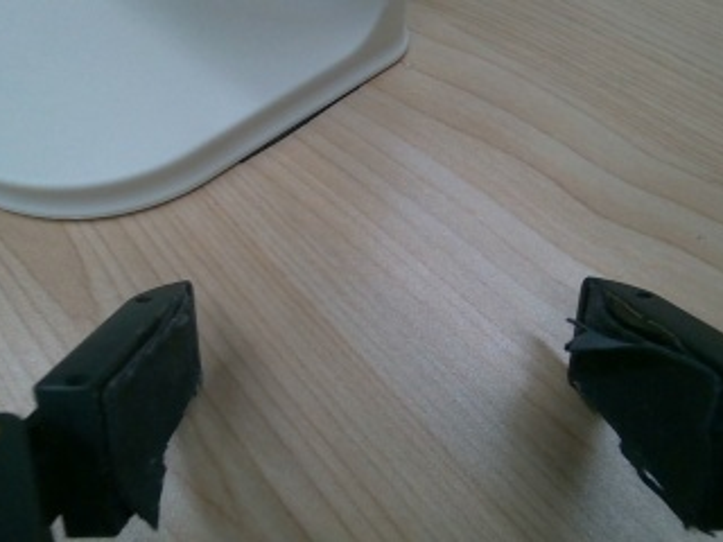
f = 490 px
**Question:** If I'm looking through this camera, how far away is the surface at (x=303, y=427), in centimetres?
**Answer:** Around 9.5 cm.

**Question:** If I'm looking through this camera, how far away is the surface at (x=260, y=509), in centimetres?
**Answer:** Around 8.8 cm.

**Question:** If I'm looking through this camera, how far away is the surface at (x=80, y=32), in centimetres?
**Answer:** Around 13.7 cm.

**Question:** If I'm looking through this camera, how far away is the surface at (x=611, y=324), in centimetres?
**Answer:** Around 7.9 cm.

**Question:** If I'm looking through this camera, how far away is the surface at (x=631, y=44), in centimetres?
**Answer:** Around 15.3 cm.

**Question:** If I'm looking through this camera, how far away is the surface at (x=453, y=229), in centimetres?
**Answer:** Around 11.8 cm.

